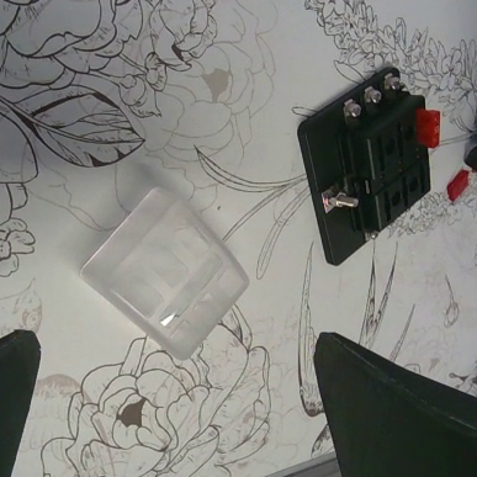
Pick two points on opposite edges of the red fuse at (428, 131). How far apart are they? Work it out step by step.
Real span ~ 1.8 cm
Opposite edges: (428, 110), (428, 147)
Apparent span = 147 - 110 = 37 px
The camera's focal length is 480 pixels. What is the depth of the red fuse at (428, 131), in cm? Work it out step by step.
Distance from the camera = focal length * real span / apparent span = 480 * 1.8 / 37 = 23.4 cm
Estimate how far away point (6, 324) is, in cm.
18.3
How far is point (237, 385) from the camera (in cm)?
26.6
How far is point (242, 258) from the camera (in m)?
0.238
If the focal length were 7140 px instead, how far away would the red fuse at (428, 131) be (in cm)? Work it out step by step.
Distance from the camera = focal length * real span / apparent span = 7140 * 1.8 / 37 = 347.4 cm
